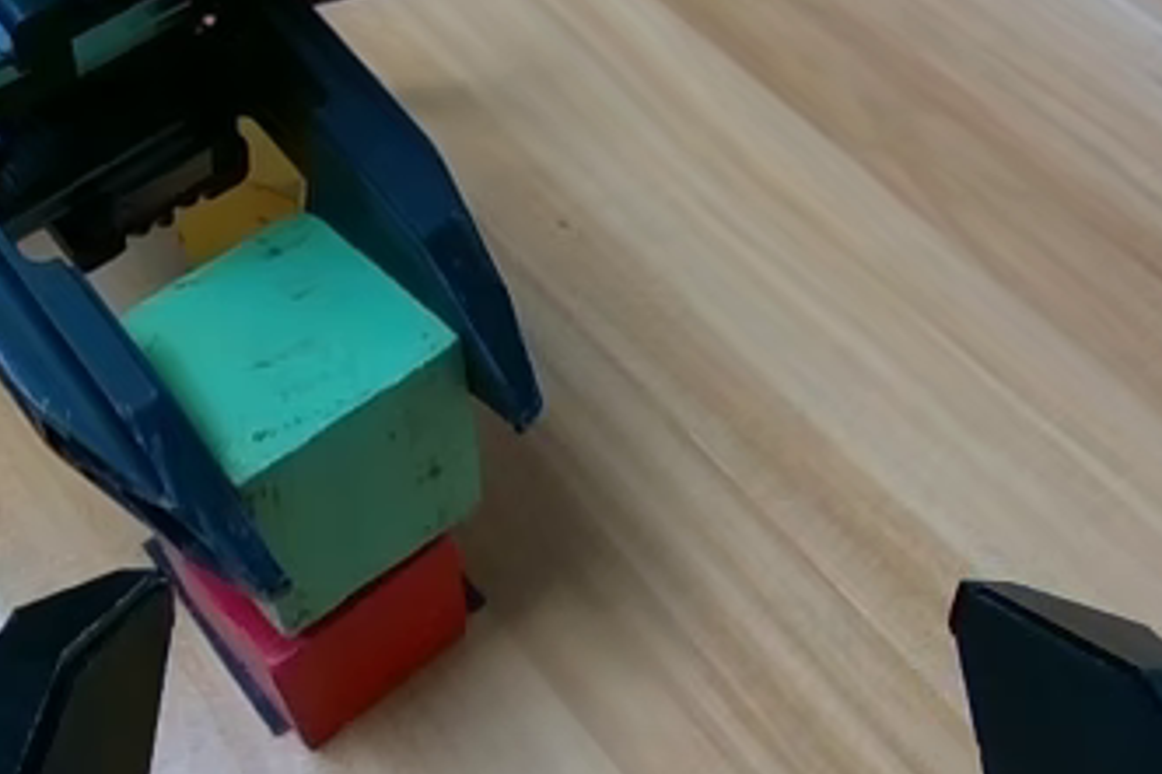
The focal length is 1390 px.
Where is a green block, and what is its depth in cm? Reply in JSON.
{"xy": [309, 404], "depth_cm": 19.9}
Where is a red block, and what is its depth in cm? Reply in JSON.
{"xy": [376, 649], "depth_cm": 25.3}
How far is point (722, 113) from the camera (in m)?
0.341
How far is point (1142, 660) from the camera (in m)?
0.104
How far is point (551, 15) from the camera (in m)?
0.364
